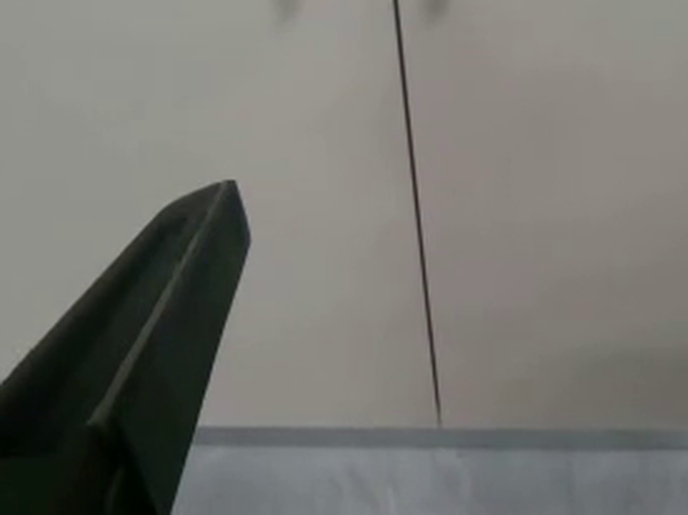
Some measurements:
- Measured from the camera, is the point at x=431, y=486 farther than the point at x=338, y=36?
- yes
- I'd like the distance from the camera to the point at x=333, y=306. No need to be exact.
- 25 inches
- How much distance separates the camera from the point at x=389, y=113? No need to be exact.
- 20 inches
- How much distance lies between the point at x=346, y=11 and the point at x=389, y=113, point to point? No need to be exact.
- 3 inches
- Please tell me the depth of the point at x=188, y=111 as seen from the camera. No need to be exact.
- 21 inches
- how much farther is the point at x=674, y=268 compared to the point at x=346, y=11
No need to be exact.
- 4 inches
